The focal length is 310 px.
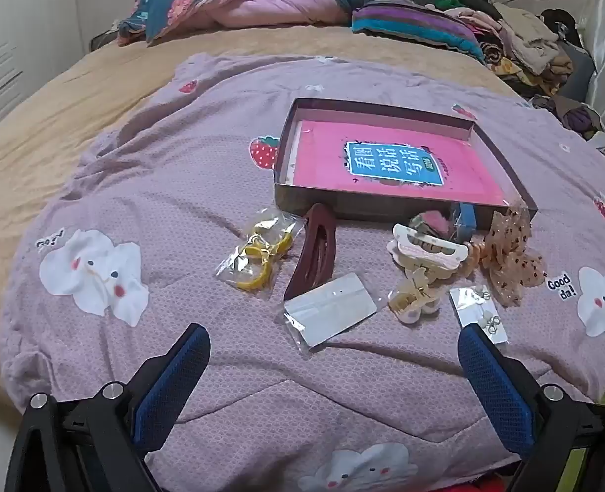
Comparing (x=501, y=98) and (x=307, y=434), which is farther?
(x=501, y=98)

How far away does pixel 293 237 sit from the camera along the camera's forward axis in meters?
0.284

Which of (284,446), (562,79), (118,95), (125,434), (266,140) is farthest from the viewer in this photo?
(562,79)

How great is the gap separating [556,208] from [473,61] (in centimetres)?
99.3

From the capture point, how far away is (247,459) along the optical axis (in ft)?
0.584

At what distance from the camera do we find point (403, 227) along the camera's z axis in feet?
0.889

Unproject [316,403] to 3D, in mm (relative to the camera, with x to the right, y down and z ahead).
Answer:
(8, 112, 196)

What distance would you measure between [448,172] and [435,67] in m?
0.658

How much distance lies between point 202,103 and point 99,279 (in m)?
0.330

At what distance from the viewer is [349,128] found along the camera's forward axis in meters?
0.437

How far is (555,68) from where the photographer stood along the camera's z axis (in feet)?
3.674

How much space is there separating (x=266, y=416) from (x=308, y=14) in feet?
4.711

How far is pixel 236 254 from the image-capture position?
0.268m

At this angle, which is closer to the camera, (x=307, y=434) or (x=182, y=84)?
(x=307, y=434)

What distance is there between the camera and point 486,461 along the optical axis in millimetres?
210

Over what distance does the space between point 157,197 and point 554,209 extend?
1.765 feet

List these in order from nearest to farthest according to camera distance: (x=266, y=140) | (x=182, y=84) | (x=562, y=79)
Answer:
(x=266, y=140) → (x=182, y=84) → (x=562, y=79)

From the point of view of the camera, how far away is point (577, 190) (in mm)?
379

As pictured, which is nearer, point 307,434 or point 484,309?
point 307,434

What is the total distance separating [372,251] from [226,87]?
444 mm

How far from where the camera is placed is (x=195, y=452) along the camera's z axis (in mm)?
178

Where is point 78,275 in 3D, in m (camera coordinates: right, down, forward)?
(-0.229, 0.030, 0.247)

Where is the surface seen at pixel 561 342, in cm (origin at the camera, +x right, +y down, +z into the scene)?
(25.5, 9.8, 21.1)
